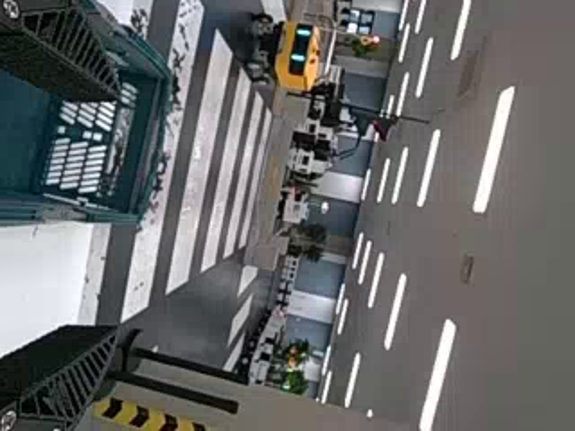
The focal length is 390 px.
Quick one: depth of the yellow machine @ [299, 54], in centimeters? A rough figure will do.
407 centimeters
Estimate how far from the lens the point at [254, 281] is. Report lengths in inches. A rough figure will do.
345 inches
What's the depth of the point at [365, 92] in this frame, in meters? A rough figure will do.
15.38 meters
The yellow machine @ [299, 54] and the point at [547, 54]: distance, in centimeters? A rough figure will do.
221 centimeters
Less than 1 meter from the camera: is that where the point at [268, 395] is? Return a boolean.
False
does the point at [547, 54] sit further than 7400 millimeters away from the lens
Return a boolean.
False
